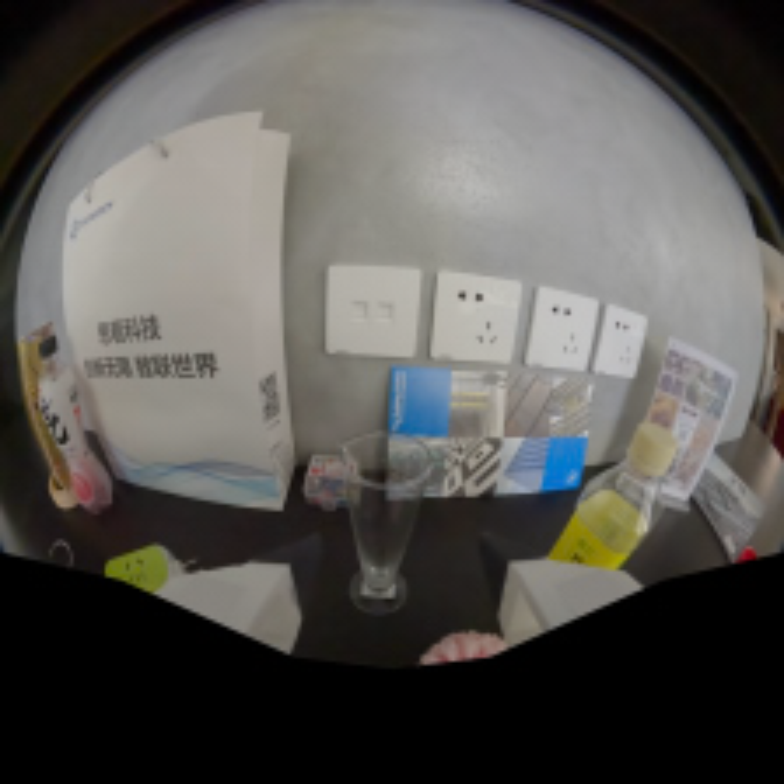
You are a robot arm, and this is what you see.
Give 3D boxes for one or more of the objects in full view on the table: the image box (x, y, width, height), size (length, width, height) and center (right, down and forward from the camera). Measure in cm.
clear glass vase: [343, 430, 91, 186]; [4.4, 3.6, 14.1]; [-0.6, 9.8, 17.8] cm

